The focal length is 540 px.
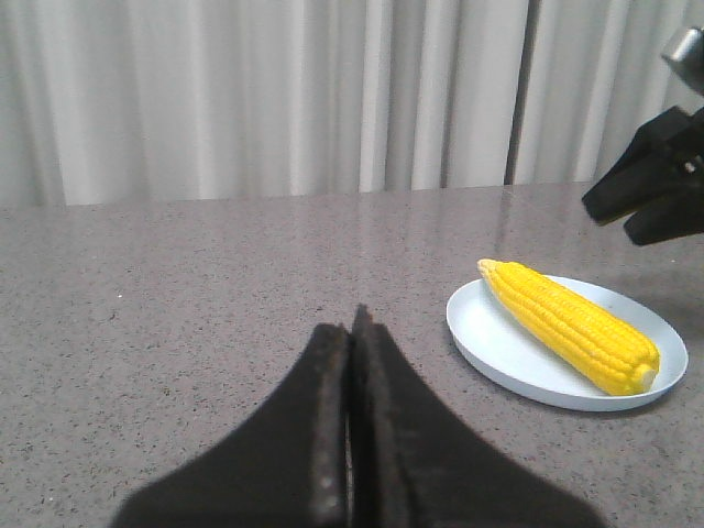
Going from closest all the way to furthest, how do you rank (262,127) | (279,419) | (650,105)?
(279,419), (262,127), (650,105)

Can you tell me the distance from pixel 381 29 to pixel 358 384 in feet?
2.333

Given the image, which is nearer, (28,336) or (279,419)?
(279,419)

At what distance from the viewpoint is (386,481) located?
0.069 metres

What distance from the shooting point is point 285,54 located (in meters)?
0.736

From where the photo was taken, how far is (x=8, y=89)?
692 millimetres

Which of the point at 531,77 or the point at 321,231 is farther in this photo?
the point at 531,77

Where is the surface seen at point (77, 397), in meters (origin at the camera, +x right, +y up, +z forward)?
(-0.192, -0.110, 0.379)

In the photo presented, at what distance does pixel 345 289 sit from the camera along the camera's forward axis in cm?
53.2

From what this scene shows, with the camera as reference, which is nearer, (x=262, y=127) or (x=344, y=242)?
(x=344, y=242)

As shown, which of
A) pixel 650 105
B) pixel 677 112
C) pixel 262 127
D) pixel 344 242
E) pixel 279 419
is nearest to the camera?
pixel 279 419

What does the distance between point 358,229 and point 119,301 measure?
0.297m

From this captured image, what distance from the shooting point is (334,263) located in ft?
1.928

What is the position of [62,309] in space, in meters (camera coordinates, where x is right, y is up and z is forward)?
(-0.261, -0.063, 0.487)

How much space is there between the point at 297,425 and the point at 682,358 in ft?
1.385

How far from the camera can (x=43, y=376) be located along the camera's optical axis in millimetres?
400

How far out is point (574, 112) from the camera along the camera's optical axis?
878 mm

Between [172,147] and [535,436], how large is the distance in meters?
0.603

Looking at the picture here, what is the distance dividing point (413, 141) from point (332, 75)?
16.1cm

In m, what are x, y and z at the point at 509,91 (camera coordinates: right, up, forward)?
(0.240, 0.226, 0.829)

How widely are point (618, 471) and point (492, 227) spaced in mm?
404

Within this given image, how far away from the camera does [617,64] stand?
33.16 inches

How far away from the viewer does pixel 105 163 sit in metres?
0.735
